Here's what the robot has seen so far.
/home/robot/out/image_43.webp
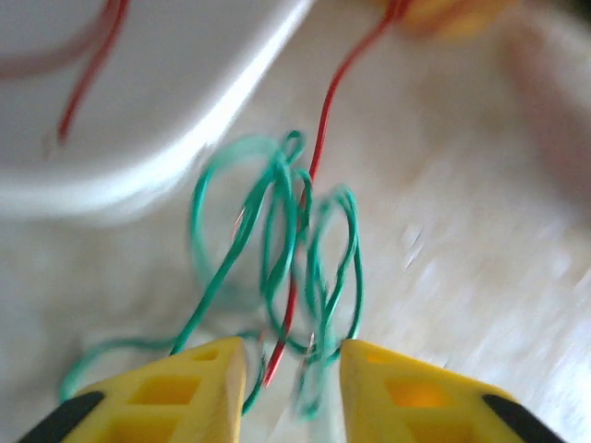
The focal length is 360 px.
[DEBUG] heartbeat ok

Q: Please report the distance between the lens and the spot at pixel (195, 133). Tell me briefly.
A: Depth: 15.0 centimeters.
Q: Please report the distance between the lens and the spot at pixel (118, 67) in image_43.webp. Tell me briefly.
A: Roughly 14.9 centimeters from the viewpoint.
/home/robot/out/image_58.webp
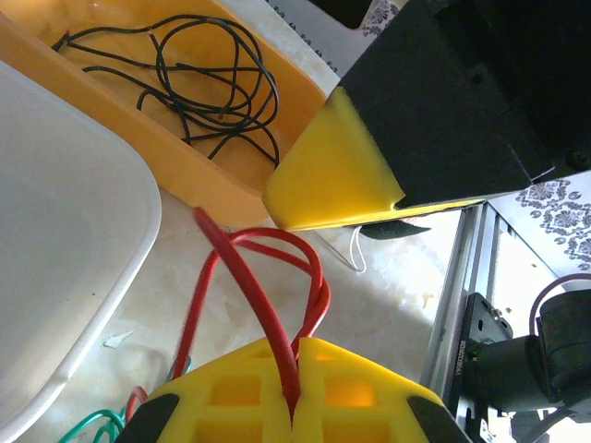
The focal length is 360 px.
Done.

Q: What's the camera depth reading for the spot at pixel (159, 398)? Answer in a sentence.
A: It's roughly 6.3 centimeters from the lens.
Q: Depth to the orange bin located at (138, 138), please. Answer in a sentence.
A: It's about 22.0 centimeters away.
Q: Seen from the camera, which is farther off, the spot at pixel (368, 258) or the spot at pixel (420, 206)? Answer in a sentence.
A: The spot at pixel (368, 258) lies farther out.
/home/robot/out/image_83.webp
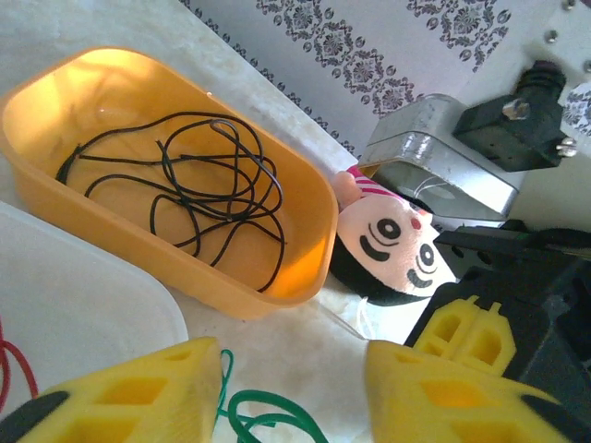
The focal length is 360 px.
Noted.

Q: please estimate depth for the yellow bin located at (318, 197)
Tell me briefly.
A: About 34.5 centimeters.
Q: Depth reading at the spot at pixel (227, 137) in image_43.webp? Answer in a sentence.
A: The camera is 15.6 centimeters from the spot at pixel (227, 137) in image_43.webp.
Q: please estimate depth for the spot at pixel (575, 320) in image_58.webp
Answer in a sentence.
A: It's about 28.1 centimeters away.
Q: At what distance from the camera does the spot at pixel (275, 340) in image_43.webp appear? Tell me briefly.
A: About 14.1 centimeters from the camera.
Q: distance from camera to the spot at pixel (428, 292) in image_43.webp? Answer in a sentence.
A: The spot at pixel (428, 292) in image_43.webp sits about 16.1 centimeters away.
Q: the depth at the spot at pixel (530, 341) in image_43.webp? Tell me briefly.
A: Somewhere near 16.7 centimeters.
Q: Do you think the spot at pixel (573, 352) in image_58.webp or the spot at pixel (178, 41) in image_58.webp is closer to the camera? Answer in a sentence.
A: The spot at pixel (573, 352) in image_58.webp is in front.
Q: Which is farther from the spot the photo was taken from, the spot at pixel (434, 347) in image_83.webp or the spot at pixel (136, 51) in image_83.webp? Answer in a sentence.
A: The spot at pixel (136, 51) in image_83.webp is farther.
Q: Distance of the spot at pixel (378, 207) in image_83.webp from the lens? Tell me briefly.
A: Approximately 34.3 centimeters.
